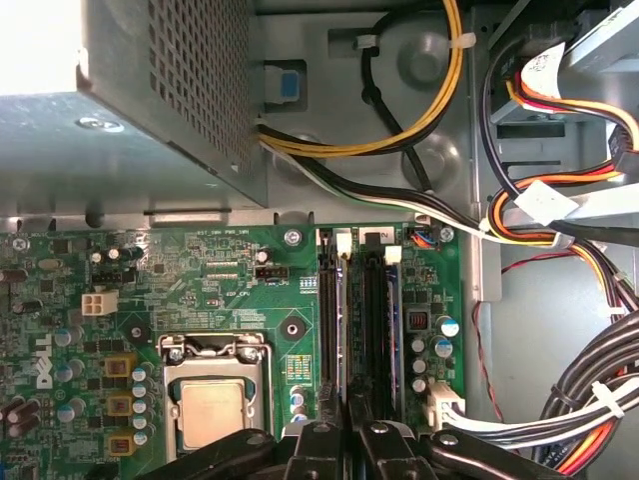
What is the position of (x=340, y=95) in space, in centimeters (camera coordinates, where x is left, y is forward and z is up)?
(-1.1, 19.8, 7.5)

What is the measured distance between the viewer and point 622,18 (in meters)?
0.107

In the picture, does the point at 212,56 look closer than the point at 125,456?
Yes

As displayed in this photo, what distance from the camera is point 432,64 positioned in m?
0.197

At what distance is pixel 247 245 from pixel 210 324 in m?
0.041

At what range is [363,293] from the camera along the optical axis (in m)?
0.179

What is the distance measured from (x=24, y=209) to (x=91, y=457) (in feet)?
0.395

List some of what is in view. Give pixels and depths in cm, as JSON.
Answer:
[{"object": "chip", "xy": [212, 412], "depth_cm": 18.2}]

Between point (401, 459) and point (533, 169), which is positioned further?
point (533, 169)

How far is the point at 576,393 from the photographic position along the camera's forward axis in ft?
0.454

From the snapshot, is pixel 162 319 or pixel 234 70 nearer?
pixel 234 70

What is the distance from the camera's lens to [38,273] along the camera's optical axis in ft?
0.623

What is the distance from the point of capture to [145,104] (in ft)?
0.211

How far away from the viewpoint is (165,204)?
170mm

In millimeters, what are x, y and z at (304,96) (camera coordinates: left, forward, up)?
(7, 198, 75)

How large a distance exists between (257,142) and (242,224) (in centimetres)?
4.2

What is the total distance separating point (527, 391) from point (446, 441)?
13.4 centimetres

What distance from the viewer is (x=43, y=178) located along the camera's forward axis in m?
0.105
